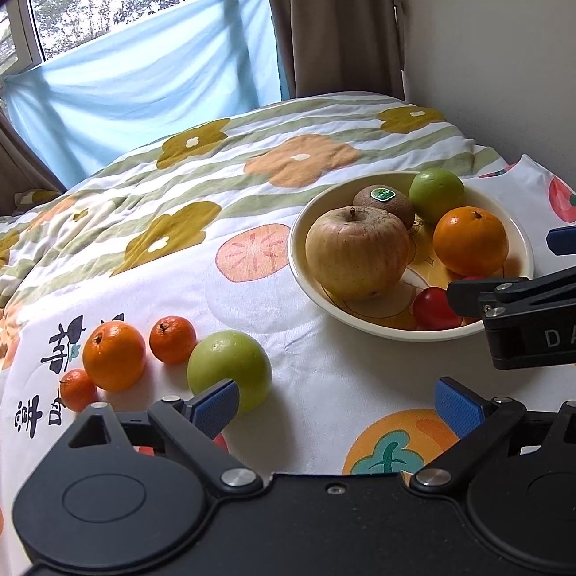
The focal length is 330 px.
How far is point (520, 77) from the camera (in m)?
0.655
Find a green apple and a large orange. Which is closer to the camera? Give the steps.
Green apple: at (232, 355), depth ≈ 18.8 cm
Large orange: at (471, 243), depth ≈ 22.6 cm
Comparison: 18.8 < 22.6
Answer: green apple
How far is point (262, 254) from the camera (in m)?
0.307
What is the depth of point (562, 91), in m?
0.552
